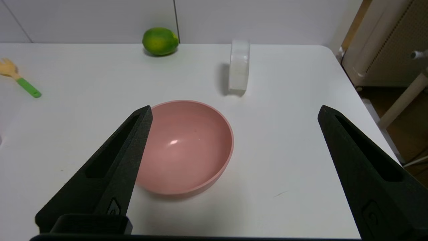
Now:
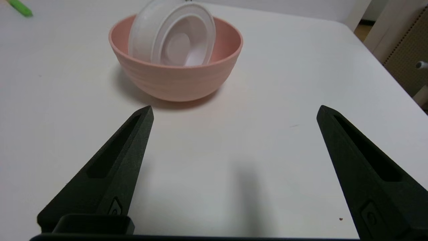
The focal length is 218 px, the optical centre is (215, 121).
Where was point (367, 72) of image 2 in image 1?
[347, 112]
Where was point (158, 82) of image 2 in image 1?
[160, 191]
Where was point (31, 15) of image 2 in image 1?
[40, 95]
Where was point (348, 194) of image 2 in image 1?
on the gripper
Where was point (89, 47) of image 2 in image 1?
[95, 127]
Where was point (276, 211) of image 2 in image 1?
out of view
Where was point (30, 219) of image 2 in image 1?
out of view
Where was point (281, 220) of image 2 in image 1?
out of view
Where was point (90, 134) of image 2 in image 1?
hidden
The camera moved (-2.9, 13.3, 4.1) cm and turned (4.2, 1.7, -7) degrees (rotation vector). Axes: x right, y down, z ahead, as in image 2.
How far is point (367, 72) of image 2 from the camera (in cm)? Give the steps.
Same point in image 1: (347, 112)
Lens distortion: small
Corrected for the turn = (347, 112) rotated by (-4.2, -1.7, 7) degrees = (338, 143)
Parallax in y = 143 − 72 = 71 px
Pixels from centre = 143 − 121 = 22 px
Depth = (focal length × move down − pixels from centre × move ahead) ÷ parallax = (218 × 13.3 − 22 × 4.1) ÷ 71 = (2899.4 − 90.2) ÷ 71 = 2809.2 ÷ 71 = 39.6 cm
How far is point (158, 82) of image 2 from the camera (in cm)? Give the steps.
Same point in image 1: (160, 191)
Lens distortion: small
Corrected for the turn = (160, 191) rotated by (-4.2, -1.7, 7) degrees = (142, 202)
Parallax in y = 202 − 82 = 120 px
Pixels from centre = 202 − 121 = 81 px
Depth = (focal length × move down − pixels from centre × move ahead) ÷ parallax = (218 × 13.3 − 81 × 4.1) ÷ 120 = (2899.4 − 332.1) ÷ 120 = 2567.3 ÷ 120 = 21.4 cm
